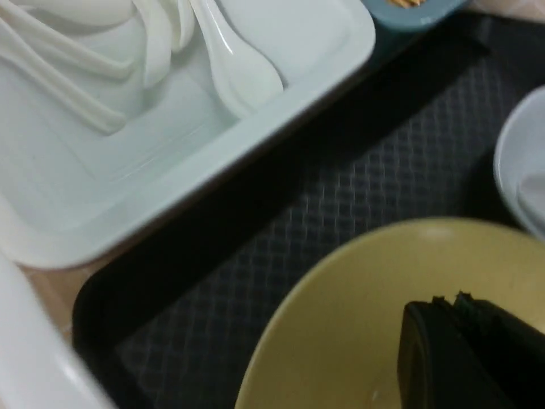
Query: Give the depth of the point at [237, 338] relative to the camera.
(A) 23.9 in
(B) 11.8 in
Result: B
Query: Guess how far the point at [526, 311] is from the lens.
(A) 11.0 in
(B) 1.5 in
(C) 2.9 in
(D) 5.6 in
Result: A
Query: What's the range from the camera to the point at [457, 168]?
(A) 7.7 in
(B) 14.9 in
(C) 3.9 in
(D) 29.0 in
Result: B
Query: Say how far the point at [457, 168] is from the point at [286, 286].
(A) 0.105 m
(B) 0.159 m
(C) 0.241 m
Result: B
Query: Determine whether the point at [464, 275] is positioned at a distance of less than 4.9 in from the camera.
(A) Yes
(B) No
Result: B
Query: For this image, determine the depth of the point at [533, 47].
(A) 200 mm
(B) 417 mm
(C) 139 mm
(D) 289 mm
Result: B
